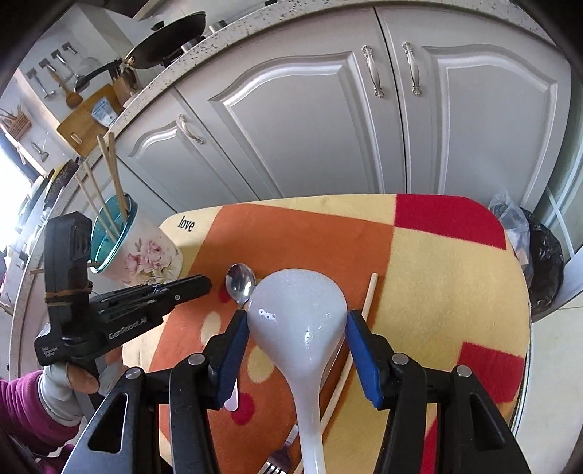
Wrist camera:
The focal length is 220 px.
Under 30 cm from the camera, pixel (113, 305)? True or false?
true

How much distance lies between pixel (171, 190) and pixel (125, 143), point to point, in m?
Estimated: 0.275 m.

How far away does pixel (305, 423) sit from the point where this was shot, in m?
0.098 m or so.

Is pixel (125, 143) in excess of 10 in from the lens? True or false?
true

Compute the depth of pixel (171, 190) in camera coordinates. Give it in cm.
About 74.6 cm from the camera.

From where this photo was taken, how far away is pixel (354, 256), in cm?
I'd say 21.6 cm.

